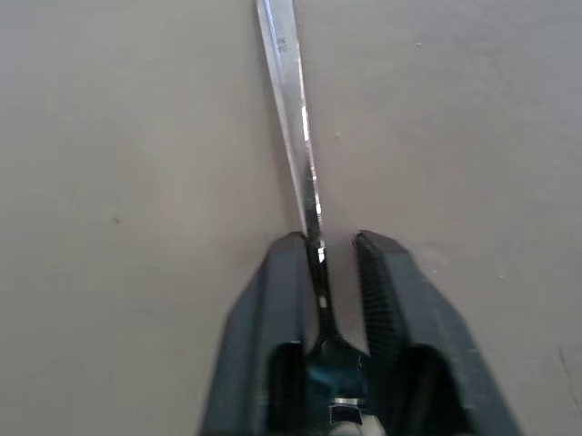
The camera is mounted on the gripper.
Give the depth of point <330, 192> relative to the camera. 0.103 m
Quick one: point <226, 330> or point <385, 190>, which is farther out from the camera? Point <385, 190>
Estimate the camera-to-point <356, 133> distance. 0.104 m
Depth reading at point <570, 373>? 0.098 m
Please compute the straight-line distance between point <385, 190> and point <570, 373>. 0.072 m
